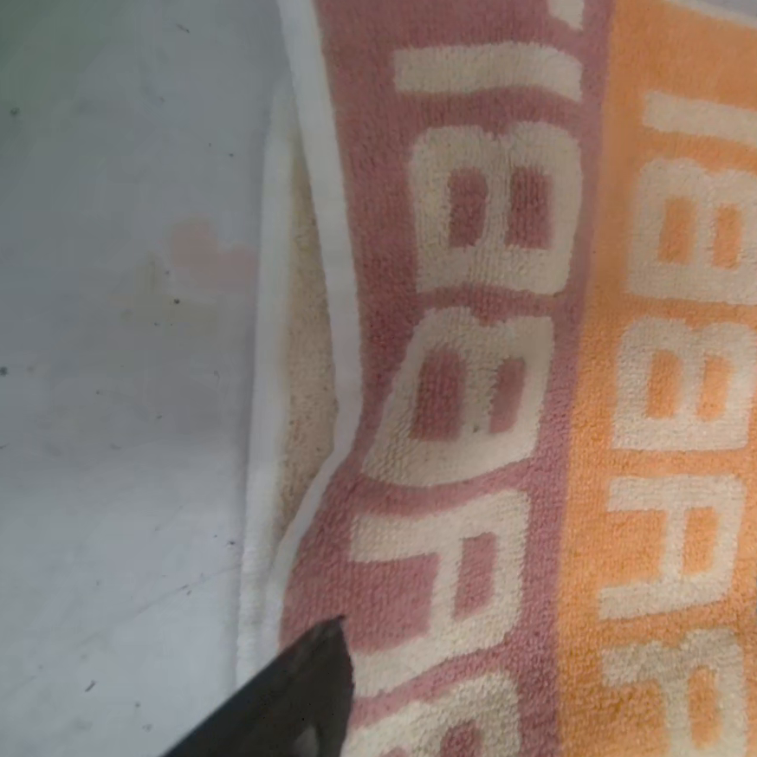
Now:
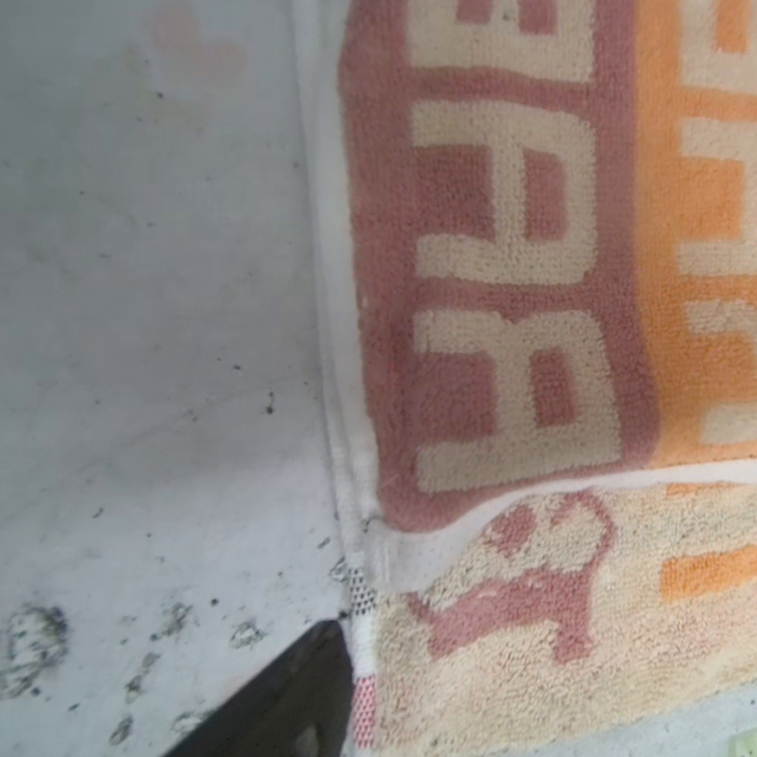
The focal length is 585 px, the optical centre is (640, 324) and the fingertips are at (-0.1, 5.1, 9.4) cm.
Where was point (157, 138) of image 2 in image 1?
[171, 339]
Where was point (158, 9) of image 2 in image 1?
[178, 226]
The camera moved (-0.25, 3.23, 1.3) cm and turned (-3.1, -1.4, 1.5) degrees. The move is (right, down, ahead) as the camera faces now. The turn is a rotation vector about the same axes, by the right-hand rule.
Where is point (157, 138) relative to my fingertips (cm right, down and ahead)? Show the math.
Same point in image 1: (171, 339)
Lens distortion: small
Without the rotation = (171, 339) rotated by (3.1, 1.4, -1.5) degrees = (194, 319)
Disparity in y = 319 − 138 = 181 px
Pixels from centre = 319 − 324 = -5 px
Depth = (focal length × move down − pixels from centre × move ahead) / disparity = (585 × 3.23 − (-5) × 1.3) / 181 = (1889.55 − (-6.5)) / 181 = 1896.05 / 181 = 10.5 cm
Right of the camera ≈ -8.7 cm
Down from the camera ≈ -3.1 cm
From the fingertips = (right, down, depth) − fingertips = (-8.7, -3.1, 10.5) − (-0.1, 5.1, 9.4) = (-8.6, -8.2, 1.1) cm
Between the fingers? no
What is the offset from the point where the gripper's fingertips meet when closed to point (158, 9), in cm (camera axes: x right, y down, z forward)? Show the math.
Same point in image 1: (178, 226)
Lens distortion: small
Without the rotation = (178, 226) rotated by (3.1, 1.4, -1.5) degrees = (194, 207)
Disparity in y = 207 − 9 = 198 px
Pixels from centre = 207 − 324 = -117 px
Depth = (focal length × move down − pixels from centre × move ahead) / disparity = (585 × 3.23 − (-117) × 1.3) / 198 = (1889.55 − (-152.1)) / 198 = 2041.65 / 198 = 10.3 cm
Right of the camera ≈ -8.5 cm
Down from the camera ≈ -5.2 cm
From the fingertips = (right, down, depth) − fingertips = (-8.5, -5.2, 10.3) − (-0.1, 5.1, 9.4) = (-8.4, -10.3, 0.9) cm
Between the fingers? no
